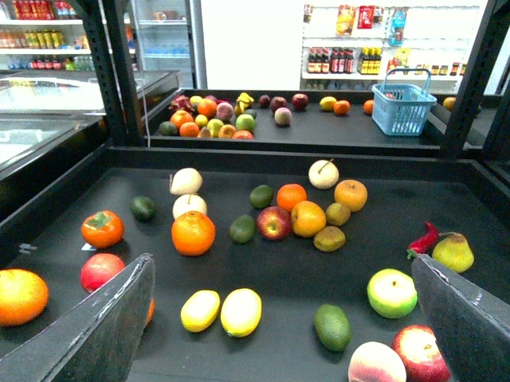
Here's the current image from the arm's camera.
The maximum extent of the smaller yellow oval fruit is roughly 0.082 metres.
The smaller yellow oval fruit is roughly 0.059 metres across.
